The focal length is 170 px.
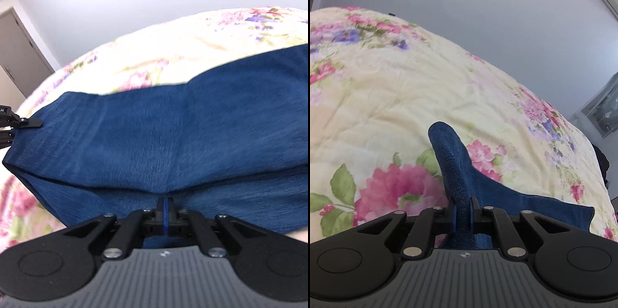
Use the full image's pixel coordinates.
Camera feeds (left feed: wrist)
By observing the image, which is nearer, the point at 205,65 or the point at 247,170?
the point at 247,170

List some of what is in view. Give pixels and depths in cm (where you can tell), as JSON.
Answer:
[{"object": "blue denim pants", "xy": [191, 133], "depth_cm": 18.8}, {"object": "grey door", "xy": [13, 52]}, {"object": "floral bedspread", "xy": [144, 54], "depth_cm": 42.0}]

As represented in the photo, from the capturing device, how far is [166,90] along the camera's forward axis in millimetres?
260

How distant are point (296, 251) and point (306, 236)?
2.92 inches

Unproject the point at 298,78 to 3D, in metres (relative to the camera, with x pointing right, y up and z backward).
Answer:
(0.185, 0.101, -0.158)

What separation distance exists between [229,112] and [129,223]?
0.161m

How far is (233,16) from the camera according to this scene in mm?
441

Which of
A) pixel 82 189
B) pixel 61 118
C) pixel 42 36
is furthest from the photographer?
pixel 42 36

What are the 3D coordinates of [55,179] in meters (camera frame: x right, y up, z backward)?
(-0.134, -0.033, -0.213)

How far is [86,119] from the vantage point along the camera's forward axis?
0.274m

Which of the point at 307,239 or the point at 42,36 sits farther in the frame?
the point at 42,36

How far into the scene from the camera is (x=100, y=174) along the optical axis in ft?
0.648

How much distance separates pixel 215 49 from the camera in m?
0.302

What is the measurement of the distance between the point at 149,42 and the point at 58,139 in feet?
1.448

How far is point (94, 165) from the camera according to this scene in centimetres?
20.9

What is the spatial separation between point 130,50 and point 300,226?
602 millimetres

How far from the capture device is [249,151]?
131 millimetres

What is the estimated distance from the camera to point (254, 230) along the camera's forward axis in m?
0.066
